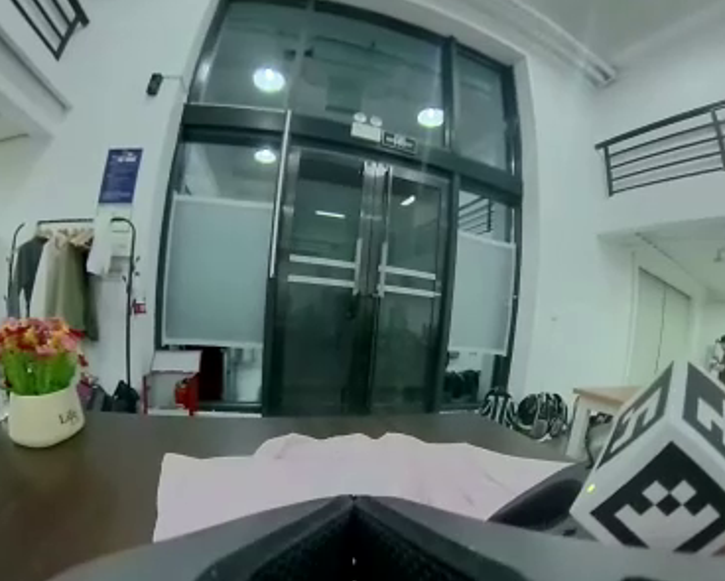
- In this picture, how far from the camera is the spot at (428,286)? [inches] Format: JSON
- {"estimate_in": 112.0}
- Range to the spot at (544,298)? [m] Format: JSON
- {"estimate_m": 2.917}
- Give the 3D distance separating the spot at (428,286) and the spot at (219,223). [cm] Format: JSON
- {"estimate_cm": 194.9}
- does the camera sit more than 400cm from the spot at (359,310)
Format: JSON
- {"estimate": false}
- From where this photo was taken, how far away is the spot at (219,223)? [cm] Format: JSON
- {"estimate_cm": 236.7}
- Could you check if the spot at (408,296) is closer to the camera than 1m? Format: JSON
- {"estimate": false}
